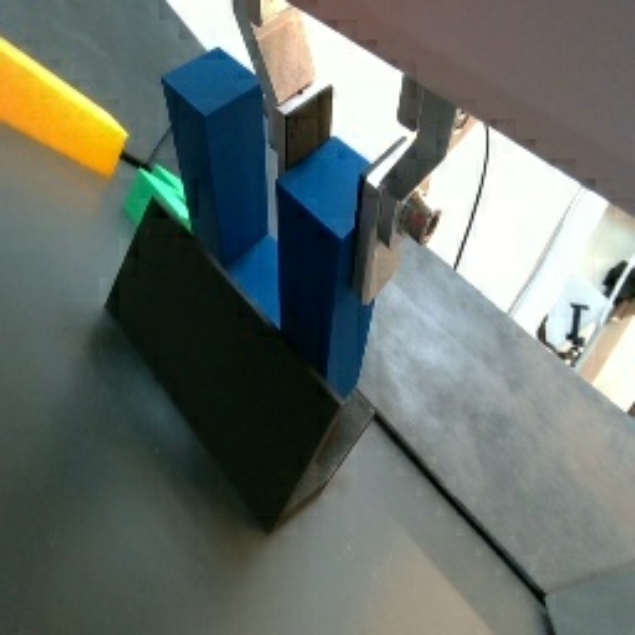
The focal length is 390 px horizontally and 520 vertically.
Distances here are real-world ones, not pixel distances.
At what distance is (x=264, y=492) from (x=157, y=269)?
91 millimetres

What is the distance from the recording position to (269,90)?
0.402 feet

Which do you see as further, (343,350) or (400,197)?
(343,350)

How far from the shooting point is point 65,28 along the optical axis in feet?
1.315

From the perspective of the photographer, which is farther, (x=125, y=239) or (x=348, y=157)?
(x=125, y=239)

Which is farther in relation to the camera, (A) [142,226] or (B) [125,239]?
(B) [125,239]

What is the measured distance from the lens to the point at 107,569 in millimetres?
99

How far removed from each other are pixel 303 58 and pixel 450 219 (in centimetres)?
49.5

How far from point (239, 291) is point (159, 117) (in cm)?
44.7

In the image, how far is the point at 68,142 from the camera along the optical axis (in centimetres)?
32.4

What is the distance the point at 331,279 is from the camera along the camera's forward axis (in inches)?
5.13

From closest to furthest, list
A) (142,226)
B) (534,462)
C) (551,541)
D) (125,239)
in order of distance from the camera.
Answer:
(142,226)
(125,239)
(551,541)
(534,462)

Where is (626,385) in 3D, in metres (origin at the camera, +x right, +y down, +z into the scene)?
(2.996, 0.465, 3.645)

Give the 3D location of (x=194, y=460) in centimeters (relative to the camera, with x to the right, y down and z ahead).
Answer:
(-4.6, 4.1, 15.3)

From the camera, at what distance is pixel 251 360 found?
158 millimetres

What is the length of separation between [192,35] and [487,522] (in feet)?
2.053

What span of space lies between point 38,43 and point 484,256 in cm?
55.4

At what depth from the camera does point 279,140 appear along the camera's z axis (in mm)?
129

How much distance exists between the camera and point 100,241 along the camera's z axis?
0.246 meters

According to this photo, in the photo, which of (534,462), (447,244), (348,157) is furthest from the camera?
(447,244)

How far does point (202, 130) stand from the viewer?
0.151 metres

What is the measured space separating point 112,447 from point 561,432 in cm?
40.6

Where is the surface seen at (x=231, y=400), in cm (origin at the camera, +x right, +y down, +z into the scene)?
(-3.2, 2.5, 16.0)
